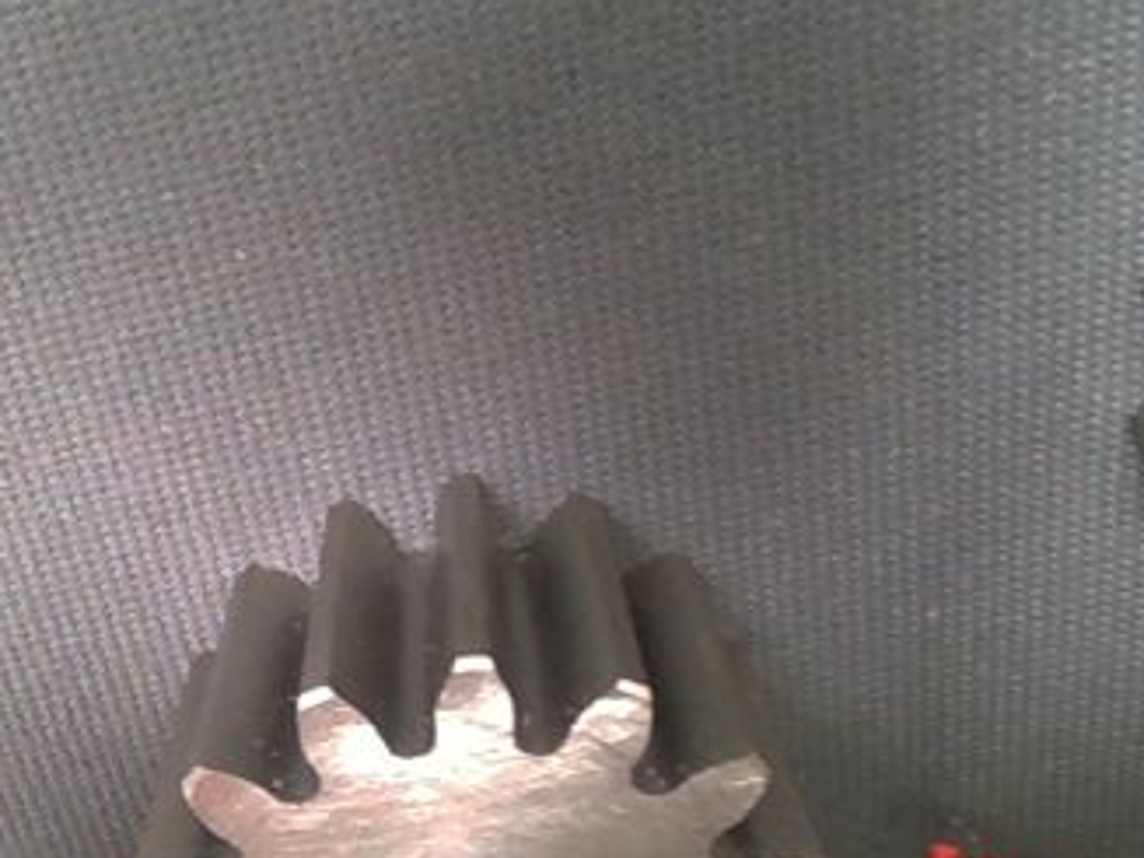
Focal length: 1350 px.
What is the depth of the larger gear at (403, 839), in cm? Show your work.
True size ≈ 3.9 cm
Endpoints: (140, 847), (808, 828)
Apparent size = √((808 − 140)² + (847 − 828)²) = 668 px
Distance from the camera = focal length × true size ÷ apparent size = 1350 × 3.9 ÷ 668 = 7.9 cm
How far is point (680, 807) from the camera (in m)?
0.073
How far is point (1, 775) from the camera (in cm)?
10.4
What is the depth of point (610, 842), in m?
0.074
